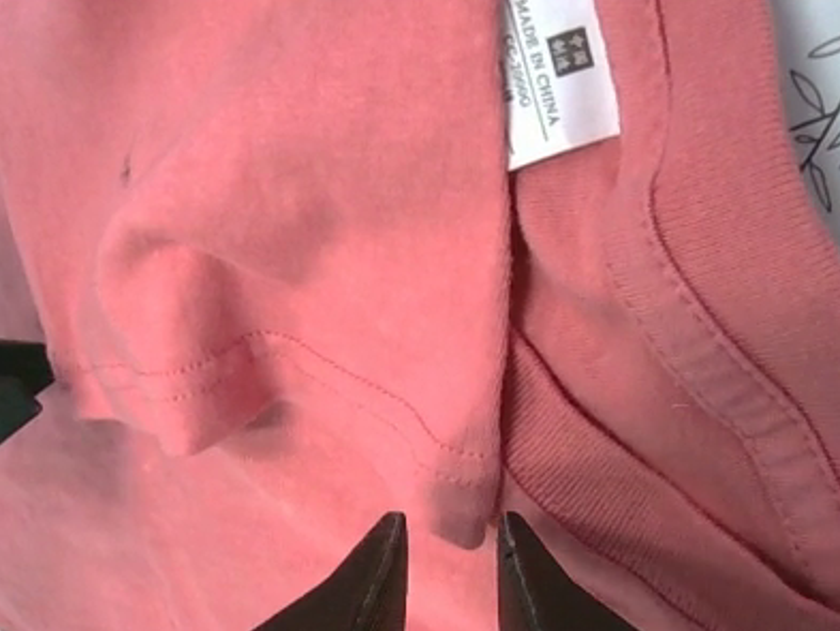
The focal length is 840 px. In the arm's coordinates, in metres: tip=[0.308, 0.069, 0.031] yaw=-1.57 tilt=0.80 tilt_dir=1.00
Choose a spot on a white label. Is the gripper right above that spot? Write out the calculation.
White label: pixel (558, 90)
Going straight down, the gripper lands at: (485, 508)
Offset right in the picture ≈ 0.010 m
Offset up in the picture ≈ 0.073 m
Picture right, in the arm's axes = (cos(yaw), sin(yaw)) = (cos(-1.57), sin(-1.57)) = (0.001, -1.000)
Picture up, in the arm's axes = (-sin(yaw), cos(yaw)) = (1.000, 0.001)
Move = offset right · picture right + offset up · picture up = 0.010 · (0.001, -1.000) + 0.073 · (1.000, 0.001) = (0.073, -0.010) m
Target = tip + move = (0.308, 0.069) + (0.073, -0.010) = (0.381, 0.059) m
Distance to move = √(0.073² + (-0.010)²) = 0.074 m
Lined up (within 0.02 m)? 0.074 ≥ 0.02, so no
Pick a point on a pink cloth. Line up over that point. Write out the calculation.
Pink cloth: pixel (184, 144)
Going straight down, the gripper lands at: (485, 508)
Offset right in the picture ≈ -0.065 m
Offset up in the picture ≈ 0.060 m
Picture right, in the arm's axes = (cos(yaw), sin(yaw)) = (cos(-1.57), sin(-1.57)) = (0.001, -1.000)
Picture up, in the arm's axes = (-sin(yaw), cos(yaw)) = (1.000, 0.001)
Move = offset right · picture right + offset up · picture up = -0.065 · (0.001, -1.000) + 0.060 · (1.000, 0.001) = (0.060, 0.065) m
Target = tip + move = (0.308, 0.069) + (0.060, 0.065) = (0.368, 0.134) m
Distance to move = √(0.060² + 0.065²) = 0.088 m
Lined up to begin with (within 0.02 m)? 0.088 ≥ 0.02, so no
